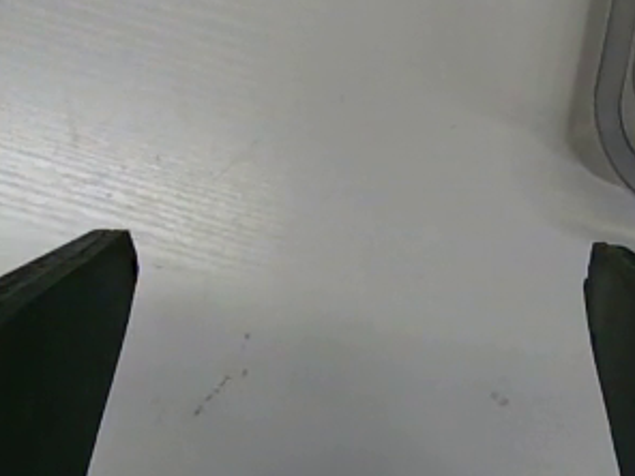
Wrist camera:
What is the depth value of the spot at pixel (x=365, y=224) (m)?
0.38 m.
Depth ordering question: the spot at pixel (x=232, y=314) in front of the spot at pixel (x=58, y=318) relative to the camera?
No.
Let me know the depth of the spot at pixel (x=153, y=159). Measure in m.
0.37 m.
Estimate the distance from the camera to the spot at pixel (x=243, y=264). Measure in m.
0.37 m.
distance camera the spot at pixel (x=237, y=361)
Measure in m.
0.37 m.
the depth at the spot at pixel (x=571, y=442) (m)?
0.39 m.
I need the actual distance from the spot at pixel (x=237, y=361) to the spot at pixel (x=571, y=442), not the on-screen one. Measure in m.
0.16 m.
